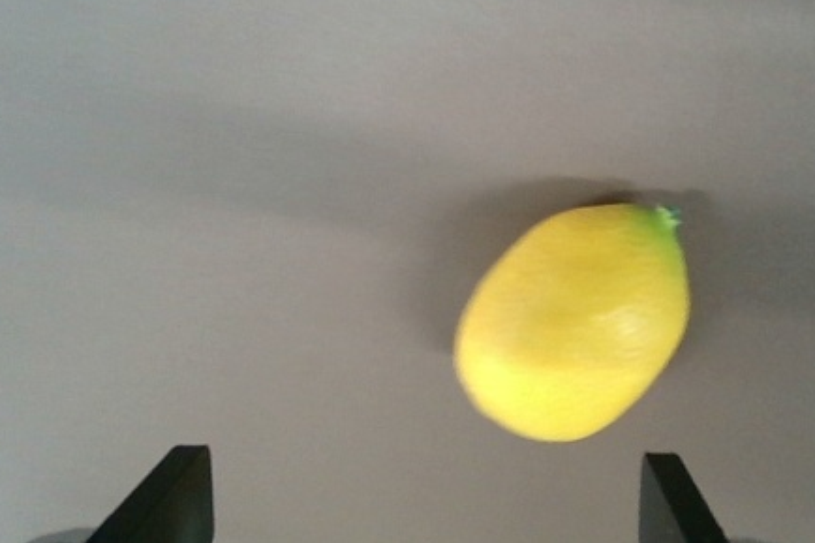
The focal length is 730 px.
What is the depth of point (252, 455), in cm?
32.9
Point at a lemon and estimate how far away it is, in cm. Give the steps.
Location: (575, 324)
Opposite edges: (511, 245), (650, 385)
Apparent size = √((650 − 511)² + (385 − 245)²) = 197 px
True size ≈ 6.2 cm
Depth = focal length × true size / apparent size = 730 × 6.2 / 197 = 23.0 cm
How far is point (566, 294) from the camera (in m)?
0.218
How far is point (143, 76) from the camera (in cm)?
26.7
